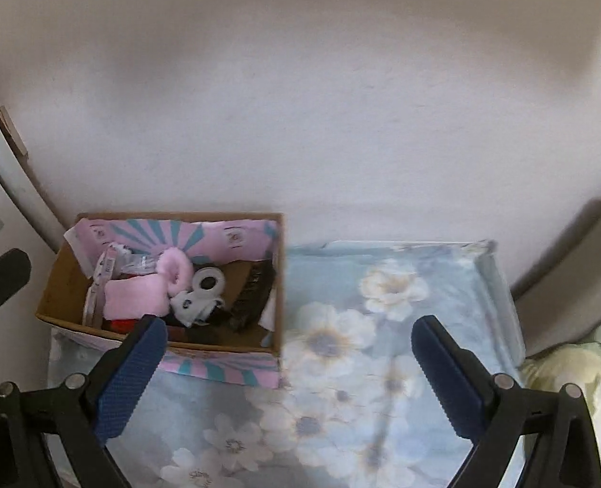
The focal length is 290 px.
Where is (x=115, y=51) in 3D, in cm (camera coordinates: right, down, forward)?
(-16.7, -17.3, 18.4)

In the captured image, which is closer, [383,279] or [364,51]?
[364,51]

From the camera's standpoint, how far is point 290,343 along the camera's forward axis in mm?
352

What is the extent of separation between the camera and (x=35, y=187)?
12.00 inches

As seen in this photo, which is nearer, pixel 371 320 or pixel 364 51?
pixel 364 51

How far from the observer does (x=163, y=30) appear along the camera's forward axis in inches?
6.98

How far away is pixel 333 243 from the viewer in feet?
1.36

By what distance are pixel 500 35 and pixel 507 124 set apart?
0.10m

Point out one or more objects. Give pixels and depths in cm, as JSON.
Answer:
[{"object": "roll", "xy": [219, 283], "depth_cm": 35.0}, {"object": "box", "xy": [63, 291], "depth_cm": 30.4}]

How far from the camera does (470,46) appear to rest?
17.9cm

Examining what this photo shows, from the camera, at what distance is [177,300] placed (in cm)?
33.4

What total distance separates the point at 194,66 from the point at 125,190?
0.20 metres

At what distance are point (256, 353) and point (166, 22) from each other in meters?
0.30

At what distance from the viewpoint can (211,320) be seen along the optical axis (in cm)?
33.8

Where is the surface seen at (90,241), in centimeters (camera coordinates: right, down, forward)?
(-31.0, 0.1, 35.6)

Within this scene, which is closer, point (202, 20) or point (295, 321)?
point (202, 20)

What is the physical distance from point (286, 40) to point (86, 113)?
0.742ft

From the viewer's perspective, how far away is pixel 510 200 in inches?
12.90
